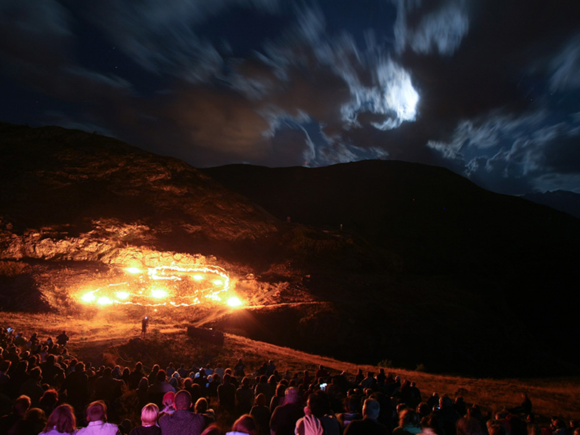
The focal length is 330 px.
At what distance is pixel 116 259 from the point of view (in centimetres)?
3762

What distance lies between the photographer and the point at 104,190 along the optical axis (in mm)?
49162

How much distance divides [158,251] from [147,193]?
15.6 m

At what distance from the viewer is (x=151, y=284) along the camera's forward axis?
34796 mm

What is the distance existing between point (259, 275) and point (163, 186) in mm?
25053

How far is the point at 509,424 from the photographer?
5962mm

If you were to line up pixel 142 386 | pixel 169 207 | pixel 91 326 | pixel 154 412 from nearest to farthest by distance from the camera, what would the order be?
pixel 154 412
pixel 142 386
pixel 91 326
pixel 169 207

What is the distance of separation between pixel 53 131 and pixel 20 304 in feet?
133

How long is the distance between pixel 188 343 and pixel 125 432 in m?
15.7

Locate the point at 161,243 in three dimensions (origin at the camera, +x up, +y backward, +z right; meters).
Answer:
(-3.38, -42.32, -16.64)

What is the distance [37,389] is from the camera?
23.5 ft

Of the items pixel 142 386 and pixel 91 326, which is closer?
pixel 142 386

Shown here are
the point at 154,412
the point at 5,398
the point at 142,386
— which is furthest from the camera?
the point at 142,386

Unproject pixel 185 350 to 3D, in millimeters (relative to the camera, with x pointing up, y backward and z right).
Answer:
(-7934, -19483, -6256)

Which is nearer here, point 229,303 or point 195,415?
point 195,415

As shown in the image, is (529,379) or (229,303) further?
(229,303)

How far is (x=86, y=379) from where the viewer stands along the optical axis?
8.19 meters

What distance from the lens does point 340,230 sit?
2566 inches

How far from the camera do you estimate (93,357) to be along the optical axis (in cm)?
1654

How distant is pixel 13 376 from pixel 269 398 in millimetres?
6349

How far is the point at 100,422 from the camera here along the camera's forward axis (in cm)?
442

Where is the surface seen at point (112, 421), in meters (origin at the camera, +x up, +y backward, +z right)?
(-4.94, -7.87, -4.30)

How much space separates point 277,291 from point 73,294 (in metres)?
19.7
